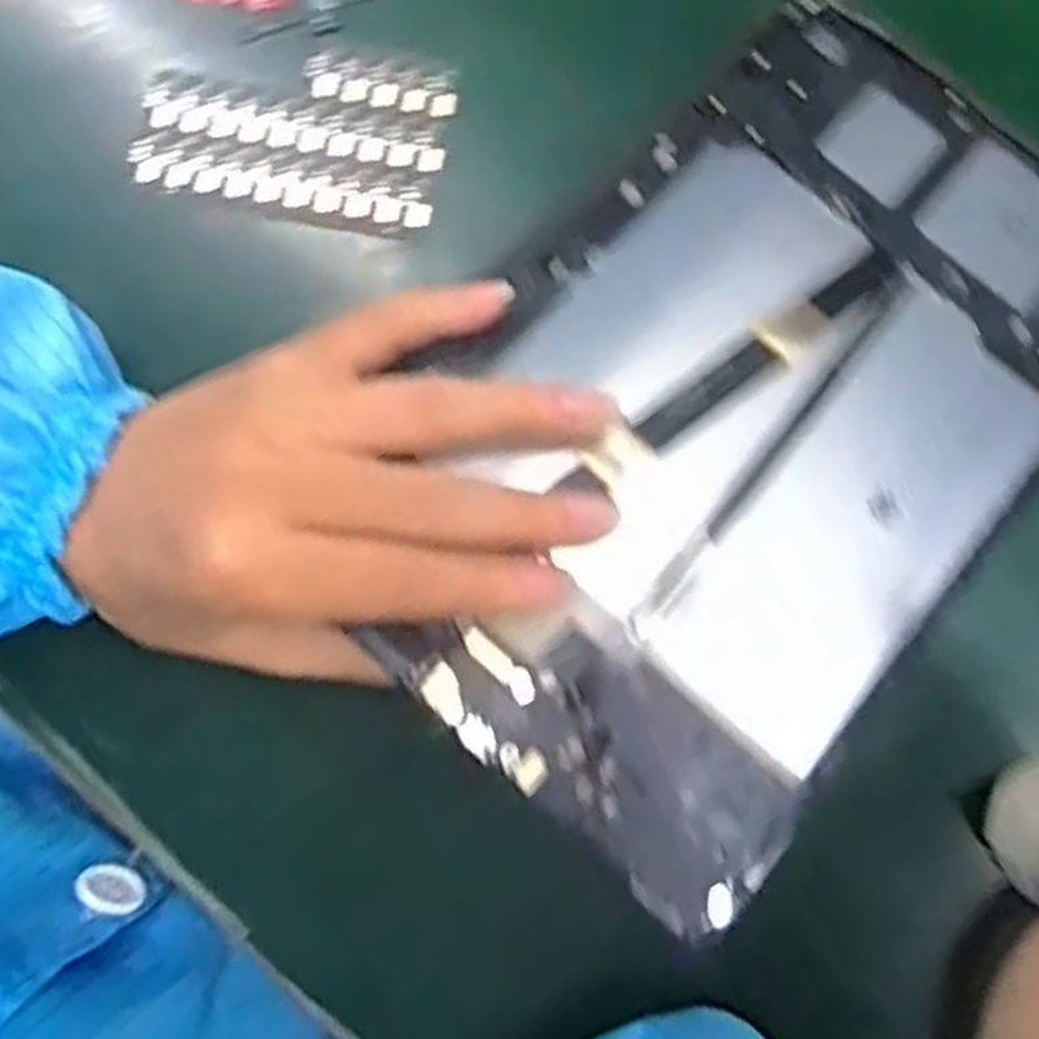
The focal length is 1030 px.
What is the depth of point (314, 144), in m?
0.343
